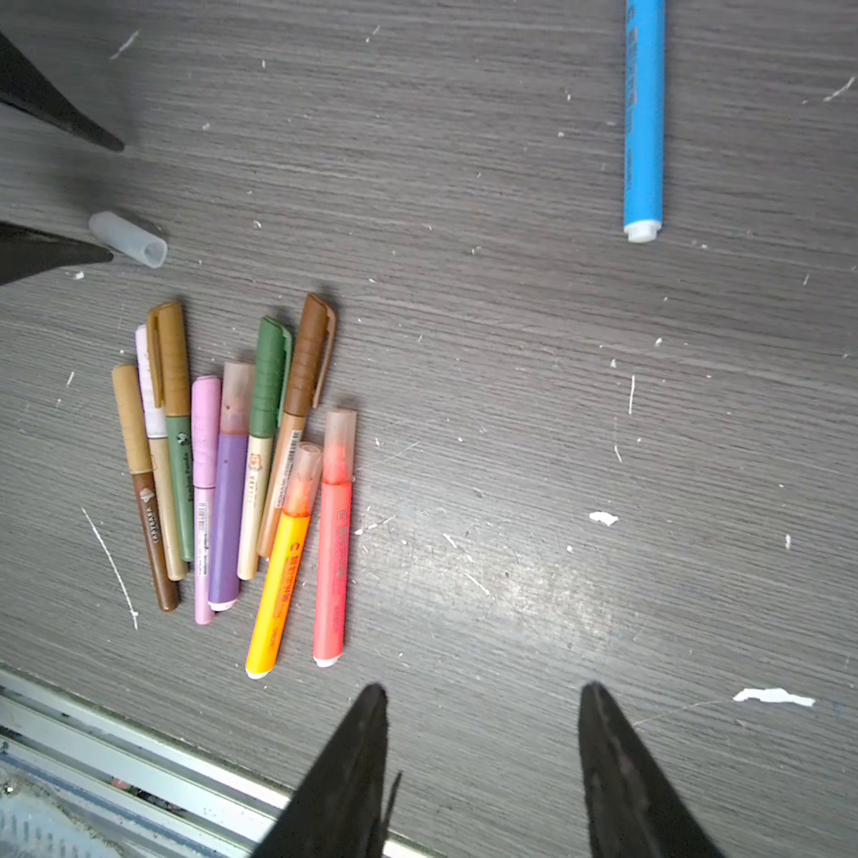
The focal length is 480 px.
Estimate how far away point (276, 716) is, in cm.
29.5
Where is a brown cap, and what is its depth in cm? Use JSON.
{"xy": [124, 377], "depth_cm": 27.3}
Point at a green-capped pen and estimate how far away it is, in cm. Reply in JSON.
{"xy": [276, 341], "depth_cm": 25.0}
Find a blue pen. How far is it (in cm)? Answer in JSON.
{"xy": [643, 174], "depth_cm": 19.8}
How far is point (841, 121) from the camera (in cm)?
19.1
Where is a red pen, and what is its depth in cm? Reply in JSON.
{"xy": [338, 451], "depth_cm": 24.8}
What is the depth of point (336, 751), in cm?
6.7
